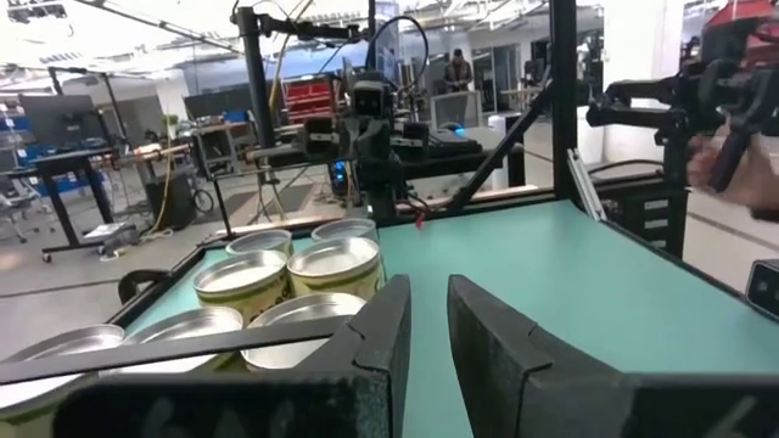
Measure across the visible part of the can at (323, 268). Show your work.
Real size ≈ 6.5 cm
Endpoints: (287, 268), (382, 268)
Apparent size = 382 - 287 = 95 px
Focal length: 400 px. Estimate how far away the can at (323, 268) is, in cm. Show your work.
Depth = focal length * real size / apparent size = 400 * 6.5 / 95 = 27.4 cm
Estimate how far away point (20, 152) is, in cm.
427.1
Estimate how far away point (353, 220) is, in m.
0.412
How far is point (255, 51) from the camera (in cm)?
110.9
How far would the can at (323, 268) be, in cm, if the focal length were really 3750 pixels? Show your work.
Depth = focal length * real size / apparent size = 3750 * 6.5 / 95 = 256.6 cm
